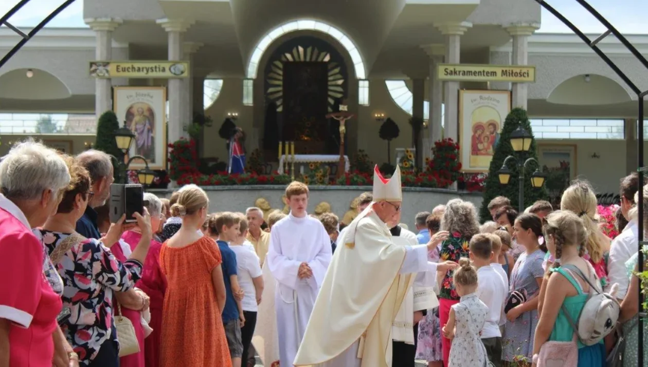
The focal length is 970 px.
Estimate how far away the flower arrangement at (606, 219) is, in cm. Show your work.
Edge pixels: (611, 204), (611, 239)
Real size ~ 31.9 cm
Size in the image = 239 - 204 = 35 px
Distance from the camera = focal length * real size / size in the image = 970 * 31.9 / 35 = 884.1 cm
